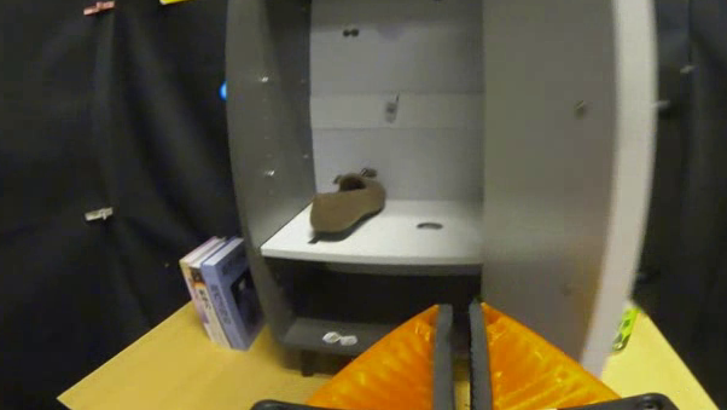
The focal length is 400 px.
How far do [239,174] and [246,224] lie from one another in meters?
0.081

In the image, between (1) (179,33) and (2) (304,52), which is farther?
(1) (179,33)

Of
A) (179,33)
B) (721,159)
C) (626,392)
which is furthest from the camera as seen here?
(179,33)

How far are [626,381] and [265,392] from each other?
622 millimetres

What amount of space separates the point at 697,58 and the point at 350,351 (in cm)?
107.7

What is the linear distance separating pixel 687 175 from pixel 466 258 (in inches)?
28.68

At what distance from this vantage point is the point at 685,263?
79.1 cm

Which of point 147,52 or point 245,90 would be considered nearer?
point 245,90

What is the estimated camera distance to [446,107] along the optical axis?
708 millimetres

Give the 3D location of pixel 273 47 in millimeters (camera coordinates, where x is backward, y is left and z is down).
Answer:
(-580, 156, -277)

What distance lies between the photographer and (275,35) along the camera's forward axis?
1.907ft

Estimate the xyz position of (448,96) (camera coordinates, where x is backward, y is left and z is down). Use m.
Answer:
(-0.700, -0.155, -0.232)

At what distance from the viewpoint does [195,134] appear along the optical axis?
1001 mm

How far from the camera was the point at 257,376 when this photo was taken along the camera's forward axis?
2.218 ft

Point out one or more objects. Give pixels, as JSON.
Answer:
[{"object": "open door", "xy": [562, 57]}]

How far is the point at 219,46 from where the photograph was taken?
3.070 feet

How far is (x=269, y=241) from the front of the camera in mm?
600

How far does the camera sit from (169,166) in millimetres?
989
